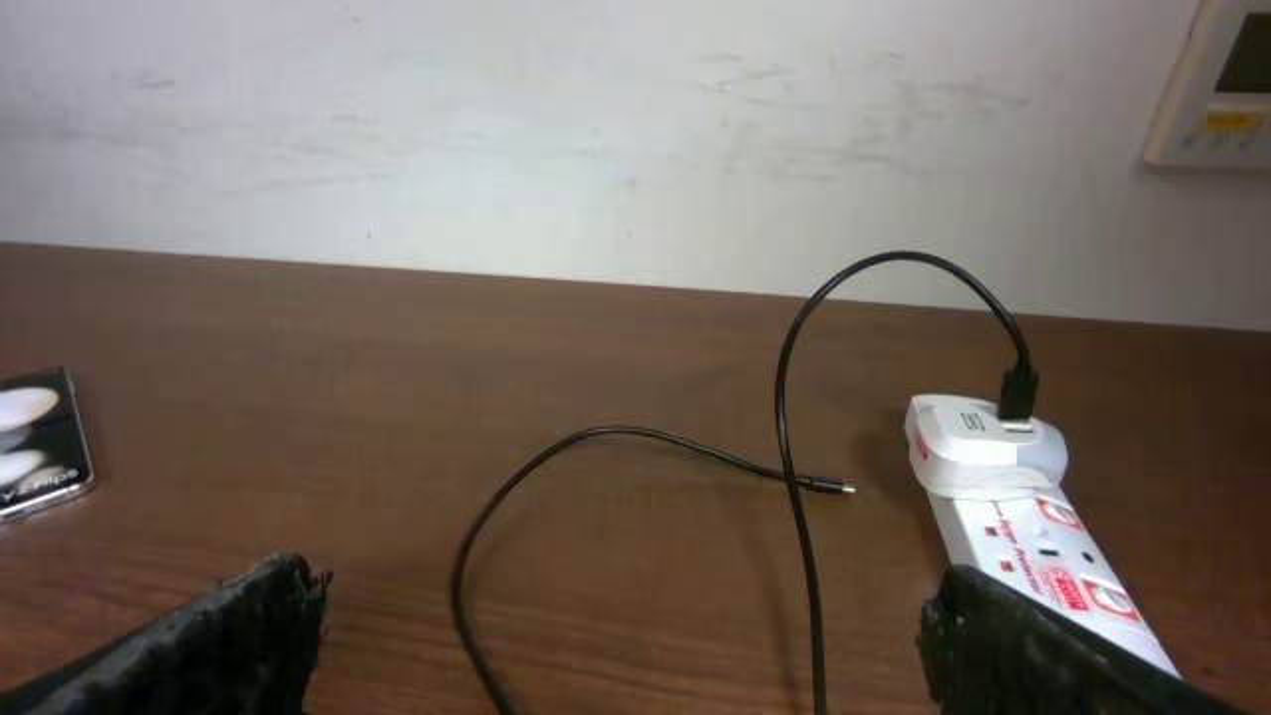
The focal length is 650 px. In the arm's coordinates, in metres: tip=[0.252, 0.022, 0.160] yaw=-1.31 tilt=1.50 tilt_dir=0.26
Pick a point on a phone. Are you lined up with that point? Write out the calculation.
Phone: at (46, 469)
Where the gripper would land if lowered vertically: below the picture
Gap right in the picture ~ -0.336 m
Gap up in the picture ~ 0.223 m
Picture right, in the arm's axes = (cos(yaw), sin(yaw)) = (cos(-1.31), sin(-1.31)) = (0.258, -0.966)
Picture up, in the arm's axes = (-sin(yaw), cos(yaw)) = (0.966, 0.258)
Move = gap right * picture right + gap up * picture up = -0.336 * (0.258, -0.966) + 0.223 * (0.966, 0.258) = (0.129, 0.382) m
New position = tip + move = (0.252, 0.022) + (0.129, 0.382) = (0.381, 0.404) m
Distance to move = sqrt(0.129**2 + 0.382**2) = 0.403 m
Lined up (within 0.02 m)? 0.403 >= 0.02, so no
